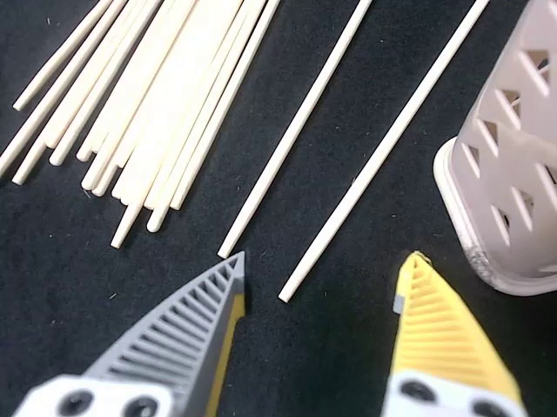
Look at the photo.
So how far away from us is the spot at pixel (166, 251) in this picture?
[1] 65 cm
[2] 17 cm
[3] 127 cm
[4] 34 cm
2
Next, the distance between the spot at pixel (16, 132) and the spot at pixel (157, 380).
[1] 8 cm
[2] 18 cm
2
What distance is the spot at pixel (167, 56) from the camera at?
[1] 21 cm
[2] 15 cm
1
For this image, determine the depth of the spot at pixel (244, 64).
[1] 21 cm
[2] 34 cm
1
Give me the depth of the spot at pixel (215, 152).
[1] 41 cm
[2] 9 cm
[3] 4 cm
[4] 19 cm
4
